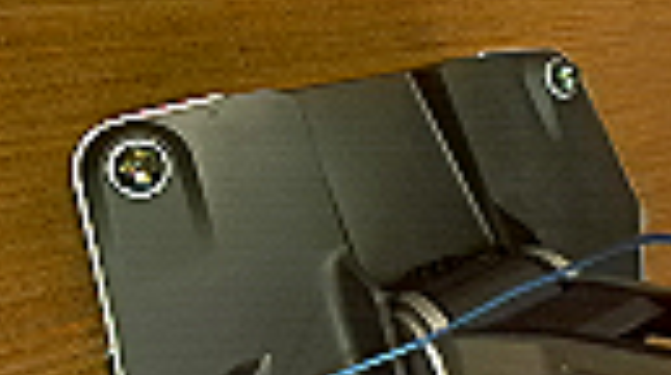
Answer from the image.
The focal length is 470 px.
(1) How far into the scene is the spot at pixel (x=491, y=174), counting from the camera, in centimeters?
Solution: 55.7 cm
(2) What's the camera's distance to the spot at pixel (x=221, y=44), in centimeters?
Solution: 65.6 cm
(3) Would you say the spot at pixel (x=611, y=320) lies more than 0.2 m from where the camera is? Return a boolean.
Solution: true
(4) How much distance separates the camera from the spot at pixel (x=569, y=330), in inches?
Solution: 13.3 in
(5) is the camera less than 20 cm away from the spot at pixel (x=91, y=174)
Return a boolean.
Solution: false
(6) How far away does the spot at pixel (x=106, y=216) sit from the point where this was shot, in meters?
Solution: 0.421 m
